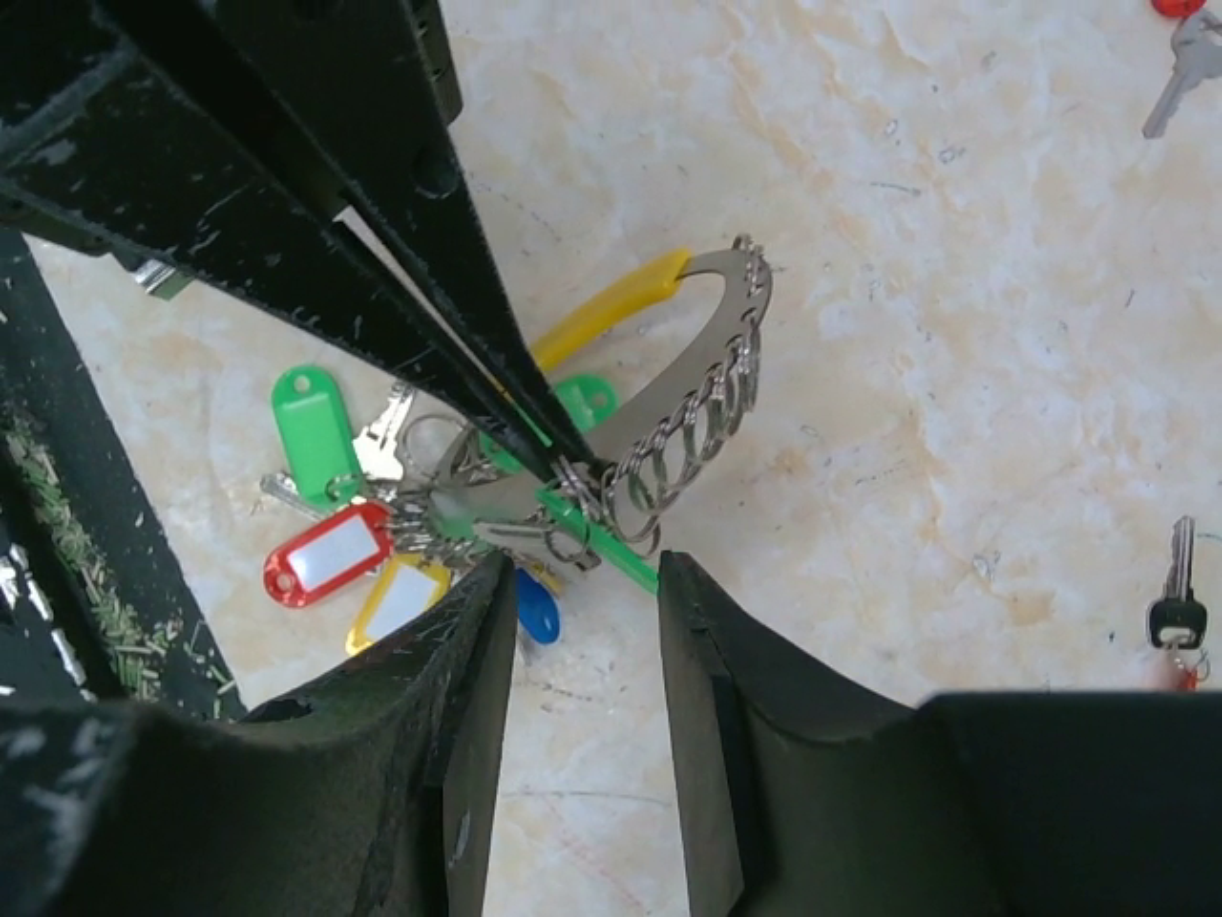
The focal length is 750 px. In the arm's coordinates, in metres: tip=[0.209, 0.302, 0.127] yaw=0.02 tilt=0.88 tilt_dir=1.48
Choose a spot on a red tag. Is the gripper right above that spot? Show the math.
Red tag: pixel (350, 543)
Spot straight below the gripper: (580, 553)
Offset right in the image ≈ -0.069 m
Offset up in the image ≈ -0.008 m
Image right, in the arm's axes = (cos(yaw), sin(yaw)) = (cos(0.02), sin(0.02)) = (1.000, 0.020)
Image up, in the arm's axes = (-sin(yaw), cos(yaw)) = (-0.020, 1.000)
Move = offset right × image right + offset up × image up = -0.069 × (1.000, 0.020) + (-0.008) × (-0.020, 1.000) = (-0.069, -0.009) m
Target = tip + move = (0.209, 0.302) + (-0.069, -0.009) = (0.140, 0.293) m
Length of the move = √((-0.069)² + (-0.009)²) = 0.070 m
Lined up (within 0.02 m)? 0.070 ≥ 0.02, so no
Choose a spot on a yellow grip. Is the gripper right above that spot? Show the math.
Yellow grip: pixel (600, 310)
Spot straight below the gripper: (580, 553)
Offset right in the image ≈ 0.013 m
Offset up in the image ≈ 0.070 m
Image right, in the arm's axes = (cos(yaw), sin(yaw)) = (cos(0.02), sin(0.02)) = (1.000, 0.020)
Image up, in the arm's axes = (-sin(yaw), cos(yaw)) = (-0.020, 1.000)
Move = offset right × image right + offset up × image up = 0.013 × (1.000, 0.020) + 0.070 × (-0.020, 1.000) = (0.012, 0.070) m
Target = tip + move = (0.209, 0.302) + (0.012, 0.070) = (0.221, 0.372) m
Length of the move = √(0.012² + 0.070²) = 0.071 m
Lined up (within 0.02 m)? 0.071 ≥ 0.02, so no
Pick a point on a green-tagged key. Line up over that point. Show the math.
Green-tagged key: pixel (308, 402)
Spot straight below the gripper: (580, 553)
Offset right in the image ≈ -0.082 m
Offset up in the image ≈ 0.040 m
Image right, in the arm's axes = (cos(yaw), sin(yaw)) = (cos(0.02), sin(0.02)) = (1.000, 0.020)
Image up, in the arm's axes = (-sin(yaw), cos(yaw)) = (-0.020, 1.000)
Move = offset right × image right + offset up × image up = -0.082 × (1.000, 0.020) + 0.040 × (-0.020, 1.000) = (-0.083, 0.038) m
Target = tip + move = (0.209, 0.302) + (-0.083, 0.038) = (0.126, 0.340) m
Length of the move = √((-0.083)² + 0.038²) = 0.091 m
Lined up already (within 0.02 m)? 0.091 ≥ 0.02, so no
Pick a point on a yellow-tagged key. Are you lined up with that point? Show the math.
Yellow-tagged key: pixel (409, 583)
Spot straight below the gripper: (580, 553)
Offset right in the image ≈ -0.049 m
Offset up in the image ≈ -0.022 m
Image right, in the arm's axes = (cos(yaw), sin(yaw)) = (cos(0.02), sin(0.02)) = (1.000, 0.020)
Image up, in the arm's axes = (-sin(yaw), cos(yaw)) = (-0.020, 1.000)
Move = offset right × image right + offset up × image up = -0.049 × (1.000, 0.020) + (-0.022) × (-0.020, 1.000) = (-0.049, -0.023) m
Target = tip + move = (0.209, 0.302) + (-0.049, -0.023) = (0.160, 0.279) m
Length of the move = √((-0.049)² + (-0.023)²) = 0.054 m
Lined up (within 0.02 m)? 0.054 ≥ 0.02, so no
